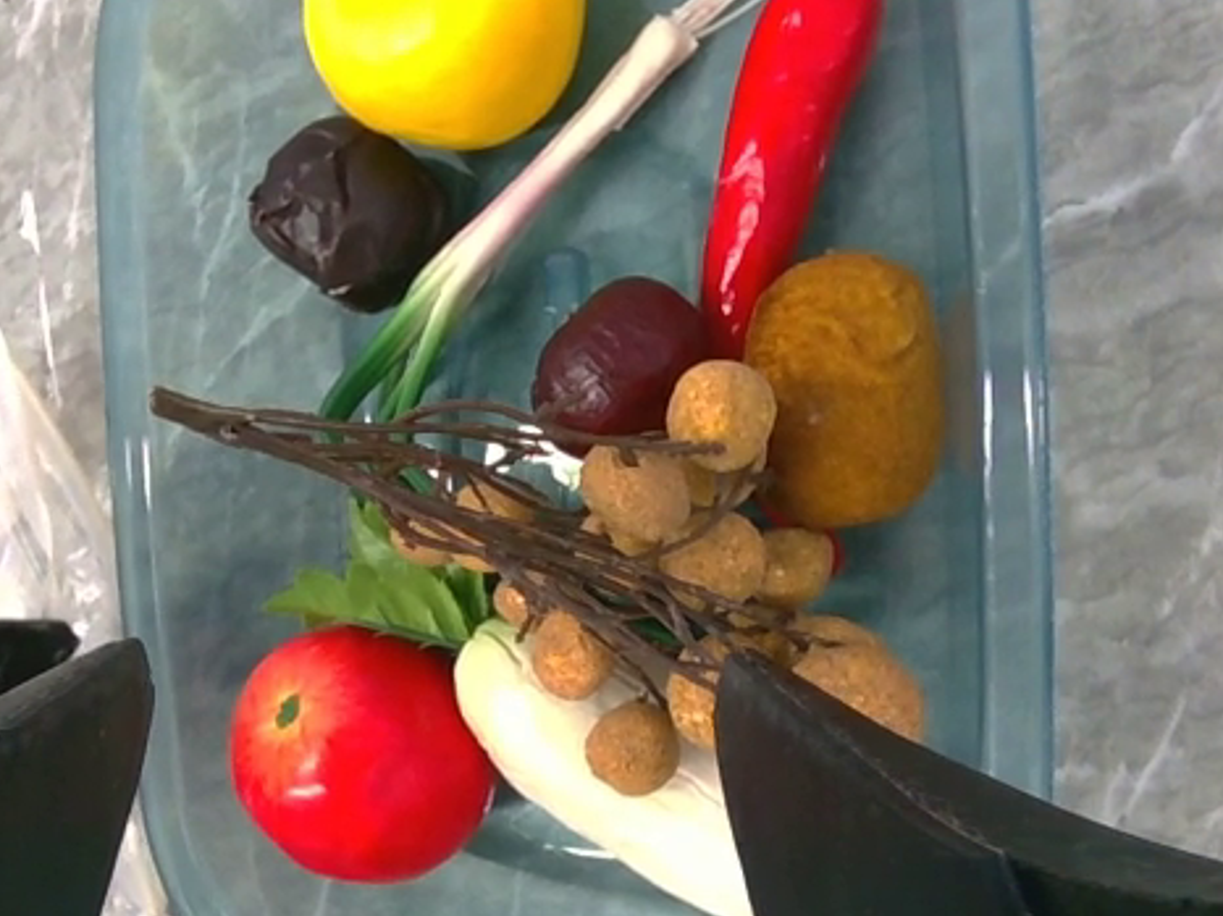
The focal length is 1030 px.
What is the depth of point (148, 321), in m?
0.318
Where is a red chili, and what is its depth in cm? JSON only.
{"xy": [817, 30], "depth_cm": 25.6}
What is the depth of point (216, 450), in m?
0.403
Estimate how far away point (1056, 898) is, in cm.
6.5
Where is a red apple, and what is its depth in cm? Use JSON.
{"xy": [363, 772], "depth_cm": 28.7}
